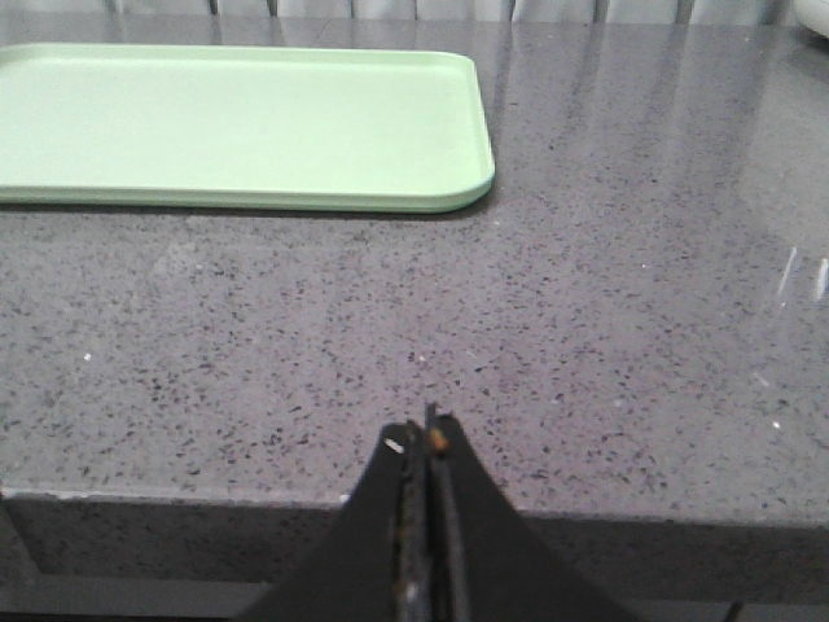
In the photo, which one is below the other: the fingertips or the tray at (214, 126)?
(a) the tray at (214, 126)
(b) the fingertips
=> b
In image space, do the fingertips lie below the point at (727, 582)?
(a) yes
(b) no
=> b
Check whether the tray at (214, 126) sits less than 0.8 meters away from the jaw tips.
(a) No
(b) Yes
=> b
